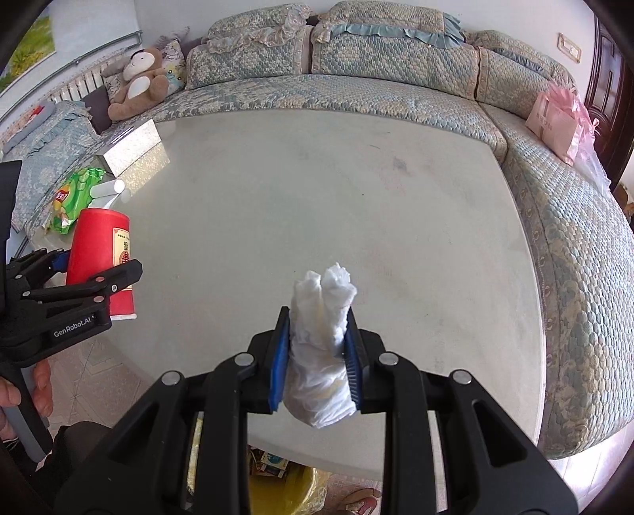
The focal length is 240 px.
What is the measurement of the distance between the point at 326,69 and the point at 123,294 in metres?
1.407

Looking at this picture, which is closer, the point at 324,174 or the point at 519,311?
the point at 519,311

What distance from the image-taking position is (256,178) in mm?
392

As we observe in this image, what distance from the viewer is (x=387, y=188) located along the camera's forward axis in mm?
359

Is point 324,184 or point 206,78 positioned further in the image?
point 206,78

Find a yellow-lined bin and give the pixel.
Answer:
[285,491]

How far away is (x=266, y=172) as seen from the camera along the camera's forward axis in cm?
40.1

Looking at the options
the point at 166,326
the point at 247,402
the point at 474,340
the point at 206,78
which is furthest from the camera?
the point at 206,78

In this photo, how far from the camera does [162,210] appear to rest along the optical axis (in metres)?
0.367

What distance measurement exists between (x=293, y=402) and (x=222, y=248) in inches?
10.07

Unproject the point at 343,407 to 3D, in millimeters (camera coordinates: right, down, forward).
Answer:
(11, 64, 87)

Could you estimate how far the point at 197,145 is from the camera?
1.652 ft

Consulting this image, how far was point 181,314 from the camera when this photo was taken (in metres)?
0.251

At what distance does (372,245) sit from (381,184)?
127 mm

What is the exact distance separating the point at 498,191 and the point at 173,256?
560mm

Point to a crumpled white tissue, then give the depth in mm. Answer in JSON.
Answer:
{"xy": [321, 353], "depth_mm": 89}

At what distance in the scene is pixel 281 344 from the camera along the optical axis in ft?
0.284

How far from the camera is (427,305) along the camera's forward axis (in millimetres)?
243

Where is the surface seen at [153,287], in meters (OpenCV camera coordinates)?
(-0.221, 0.044, 0.274)
